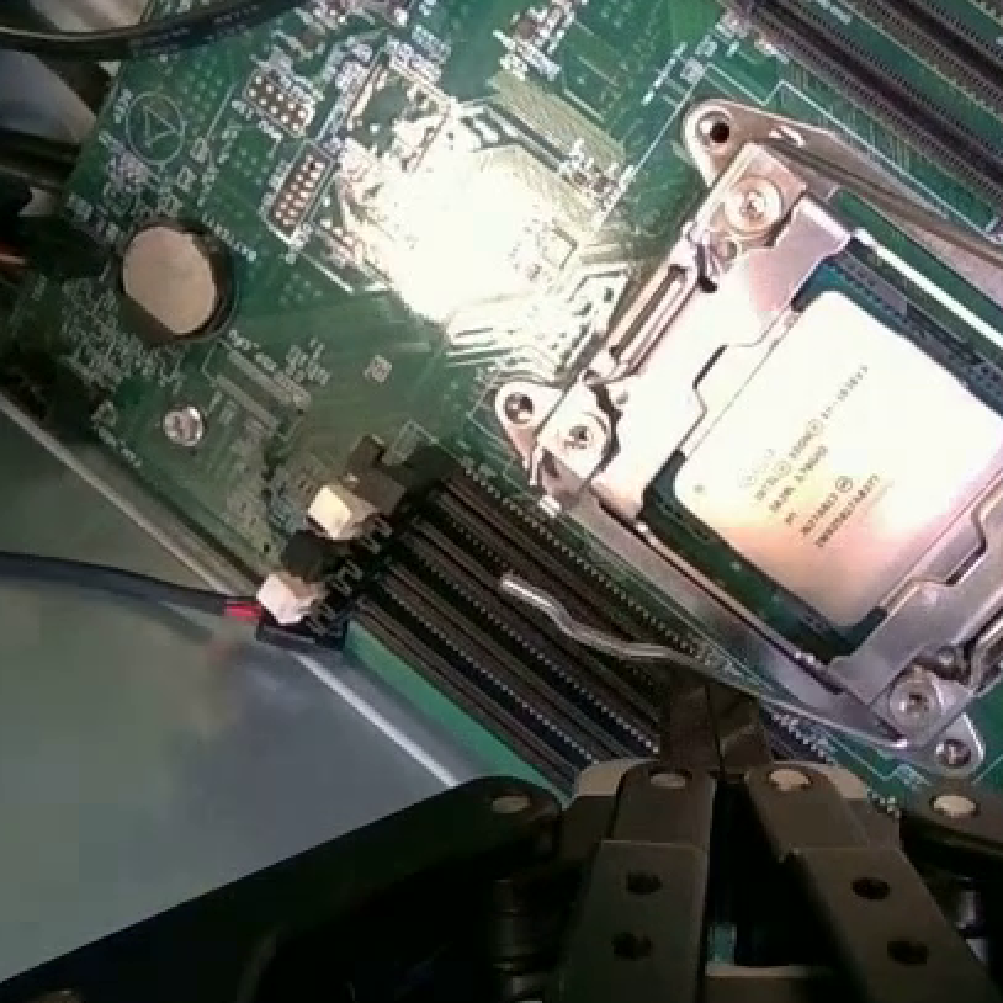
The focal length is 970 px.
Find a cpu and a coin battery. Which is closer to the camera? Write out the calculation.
Cpu: at (844, 474), depth ≈ 15.0 cm
Coin battery: at (171, 279), depth ≈ 17.5 cm
Compare the depths: 15.0 < 17.5
Closer: cpu
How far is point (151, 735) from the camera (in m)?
0.152
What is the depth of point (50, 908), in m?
0.123
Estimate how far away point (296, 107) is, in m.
0.167
